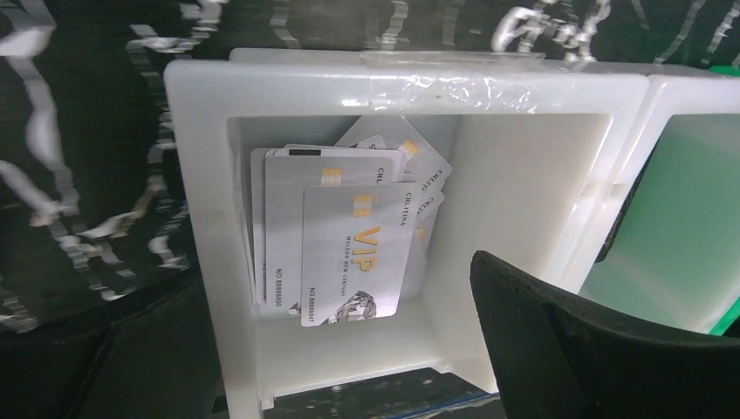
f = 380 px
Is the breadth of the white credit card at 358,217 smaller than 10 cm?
Yes
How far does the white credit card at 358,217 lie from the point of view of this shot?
About 176 mm
